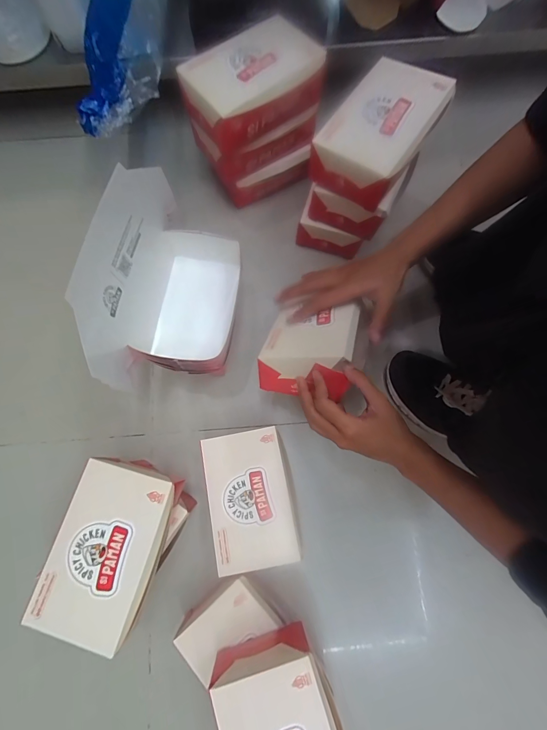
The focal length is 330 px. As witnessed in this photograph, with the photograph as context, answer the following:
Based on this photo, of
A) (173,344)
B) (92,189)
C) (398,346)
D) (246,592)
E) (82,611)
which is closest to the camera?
(82,611)

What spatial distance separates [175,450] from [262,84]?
0.529m

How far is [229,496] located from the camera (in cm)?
44.0

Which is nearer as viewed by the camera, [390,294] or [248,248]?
[390,294]

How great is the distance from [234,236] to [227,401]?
30.7cm

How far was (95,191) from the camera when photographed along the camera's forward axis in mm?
672

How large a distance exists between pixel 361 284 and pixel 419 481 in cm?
23.9

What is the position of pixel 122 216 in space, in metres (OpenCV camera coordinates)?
(-0.177, -0.174, 0.383)

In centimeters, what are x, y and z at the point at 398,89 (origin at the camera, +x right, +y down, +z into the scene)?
(16.2, -35.7, 42.4)

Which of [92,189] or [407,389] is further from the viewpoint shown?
[92,189]

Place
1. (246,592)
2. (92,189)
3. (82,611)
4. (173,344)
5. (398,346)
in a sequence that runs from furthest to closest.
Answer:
(92,189)
(398,346)
(173,344)
(246,592)
(82,611)

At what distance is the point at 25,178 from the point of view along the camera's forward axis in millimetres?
669

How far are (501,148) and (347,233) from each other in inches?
8.41

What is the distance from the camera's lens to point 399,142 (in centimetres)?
40.7

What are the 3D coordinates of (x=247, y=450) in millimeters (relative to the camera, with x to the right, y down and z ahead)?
(-36, 118, 451)

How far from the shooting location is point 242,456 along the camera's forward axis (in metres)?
0.448

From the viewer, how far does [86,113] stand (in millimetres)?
452

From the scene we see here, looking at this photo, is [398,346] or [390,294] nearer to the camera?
[390,294]

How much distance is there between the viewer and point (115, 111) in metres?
0.454

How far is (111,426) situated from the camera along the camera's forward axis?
1.712 feet

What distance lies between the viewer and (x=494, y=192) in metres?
0.383

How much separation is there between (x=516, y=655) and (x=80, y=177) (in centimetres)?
103.6

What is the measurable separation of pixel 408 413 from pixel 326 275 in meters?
0.255
